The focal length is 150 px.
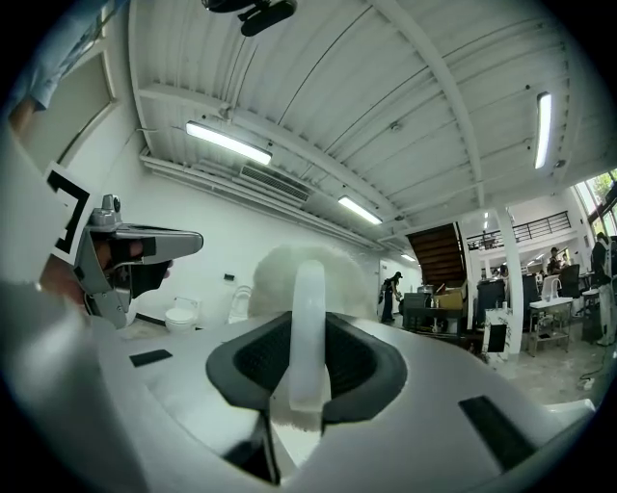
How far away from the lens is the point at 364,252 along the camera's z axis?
15.302 feet

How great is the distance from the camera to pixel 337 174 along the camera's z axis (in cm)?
204.9

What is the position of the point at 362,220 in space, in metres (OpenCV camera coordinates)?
(1.395, -0.567, 3.641)

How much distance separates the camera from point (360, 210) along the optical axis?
2.597m

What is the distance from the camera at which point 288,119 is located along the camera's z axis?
147.4 cm

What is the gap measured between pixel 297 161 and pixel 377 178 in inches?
53.53

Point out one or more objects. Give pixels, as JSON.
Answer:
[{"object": "white ceiling", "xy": [319, 86]}]

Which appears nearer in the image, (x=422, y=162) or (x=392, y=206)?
(x=422, y=162)

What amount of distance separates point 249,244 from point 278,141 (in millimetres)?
1938

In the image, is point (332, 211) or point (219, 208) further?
point (332, 211)

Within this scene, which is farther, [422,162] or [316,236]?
[316,236]

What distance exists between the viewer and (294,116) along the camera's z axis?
4.692 feet

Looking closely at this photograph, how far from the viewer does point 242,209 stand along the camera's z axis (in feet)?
9.269

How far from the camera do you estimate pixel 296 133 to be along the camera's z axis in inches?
65.16

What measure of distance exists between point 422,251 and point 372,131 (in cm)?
387.7

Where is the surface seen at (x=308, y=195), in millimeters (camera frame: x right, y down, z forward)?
(-27, -870, 2686)

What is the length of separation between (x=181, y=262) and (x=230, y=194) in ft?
5.233

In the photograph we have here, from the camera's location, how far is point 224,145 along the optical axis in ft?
4.990
